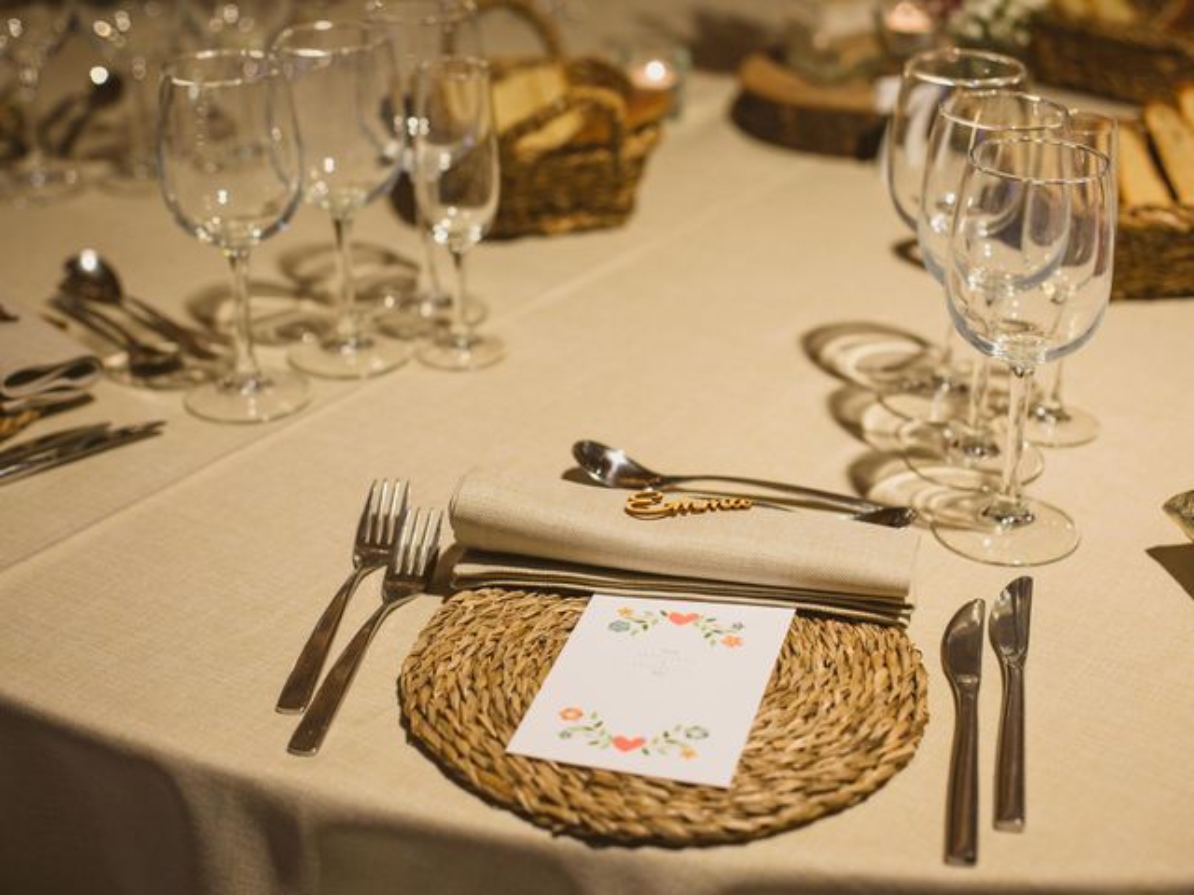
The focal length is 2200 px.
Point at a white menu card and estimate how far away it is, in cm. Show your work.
Position in the image: (657, 688)
Opposite edges: (512, 737), (780, 644)
Size in the image = sqrt((780 - 512)^2 + (737 - 644)^2) = 284 px
True size: about 18.7 cm
Depth = focal length * true size / size in the image = 2200 * 18.7 / 284 = 144.9 cm
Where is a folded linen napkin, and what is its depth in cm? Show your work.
Position in the image: (674, 549)
Opposite edges: (454, 526), (909, 575)
Size in the image = sqrt((909 - 454)^2 + (575 - 526)^2) = 458 px
True size: about 32.3 cm
Depth = focal length * true size / size in the image = 2200 * 32.3 / 458 = 155.2 cm
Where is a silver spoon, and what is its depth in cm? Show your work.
Position in the image: (644, 478)
Opposite edges: (573, 455), (913, 515)
Size in the image = sqrt((913 - 573)^2 + (515 - 455)^2) = 345 px
True size: about 27.1 cm
Depth = focal length * true size / size in the image = 2200 * 27.1 / 345 = 172.8 cm
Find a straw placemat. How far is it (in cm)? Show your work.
Position in the image: (780, 769)
Opposite edges: (403, 709), (915, 743)
Size in the image = sqrt((915 - 403)^2 + (743 - 709)^2) = 513 px
True size: about 33.1 cm
Depth = focal length * true size / size in the image = 2200 * 33.1 / 513 = 141.9 cm
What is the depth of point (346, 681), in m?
1.484
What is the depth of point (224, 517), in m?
1.721
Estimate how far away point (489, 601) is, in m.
1.546
